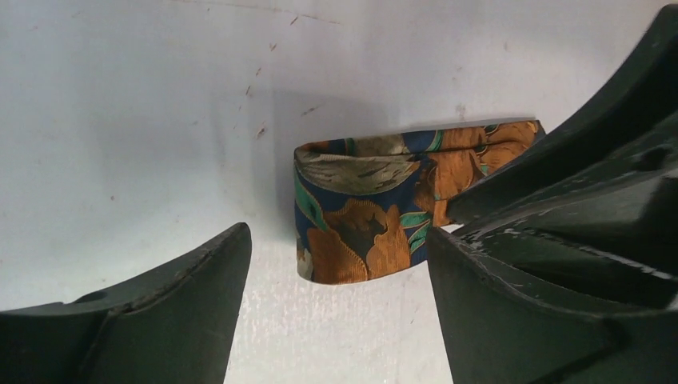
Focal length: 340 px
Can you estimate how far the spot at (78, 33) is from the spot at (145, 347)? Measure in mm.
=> 136 millimeters.
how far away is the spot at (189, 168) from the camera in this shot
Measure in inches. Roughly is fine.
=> 7 inches.
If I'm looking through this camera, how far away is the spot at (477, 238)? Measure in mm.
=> 147 millimeters.
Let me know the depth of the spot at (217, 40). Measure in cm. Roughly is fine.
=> 16 centimeters.
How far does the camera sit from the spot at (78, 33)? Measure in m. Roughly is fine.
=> 0.14 meters.
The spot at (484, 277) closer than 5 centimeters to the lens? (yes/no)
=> No.
